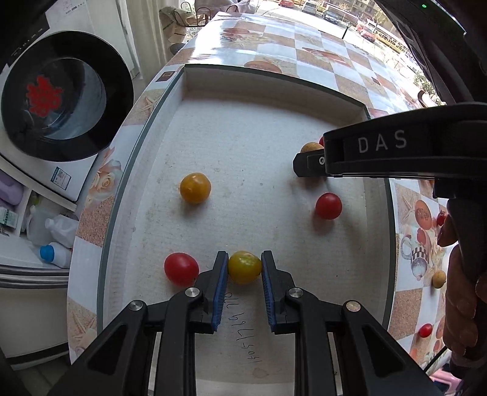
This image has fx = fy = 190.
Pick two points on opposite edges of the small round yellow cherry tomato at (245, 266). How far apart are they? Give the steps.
True size ≈ 2.2 cm
Edge pixels: (245, 250), (245, 284)
Size in pixels = 284 - 250 = 34 px
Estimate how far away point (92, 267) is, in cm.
11.9
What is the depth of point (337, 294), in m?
0.130
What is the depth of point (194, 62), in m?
0.204
